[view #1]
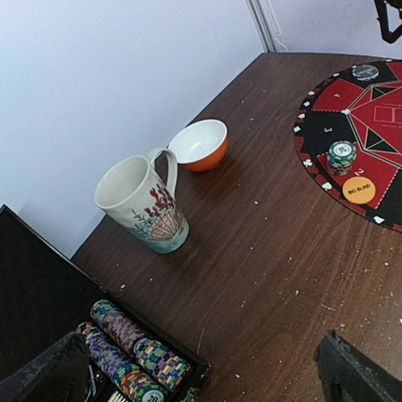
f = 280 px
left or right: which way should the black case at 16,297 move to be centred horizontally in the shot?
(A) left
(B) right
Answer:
B
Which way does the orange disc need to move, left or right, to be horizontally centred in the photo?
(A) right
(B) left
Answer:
B
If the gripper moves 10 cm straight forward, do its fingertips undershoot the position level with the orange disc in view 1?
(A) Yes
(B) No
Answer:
A
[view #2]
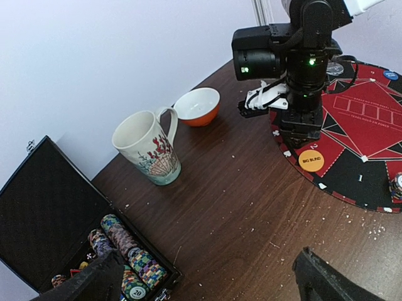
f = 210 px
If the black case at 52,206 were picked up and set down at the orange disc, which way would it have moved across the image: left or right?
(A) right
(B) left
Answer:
A
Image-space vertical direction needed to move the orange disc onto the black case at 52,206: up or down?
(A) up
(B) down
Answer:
B
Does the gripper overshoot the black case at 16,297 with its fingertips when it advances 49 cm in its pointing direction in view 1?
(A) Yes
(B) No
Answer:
A
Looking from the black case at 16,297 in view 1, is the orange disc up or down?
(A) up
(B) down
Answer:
A
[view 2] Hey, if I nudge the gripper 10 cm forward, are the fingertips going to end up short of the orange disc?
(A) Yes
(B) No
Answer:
A
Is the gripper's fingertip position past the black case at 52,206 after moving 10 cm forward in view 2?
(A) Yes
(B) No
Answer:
B
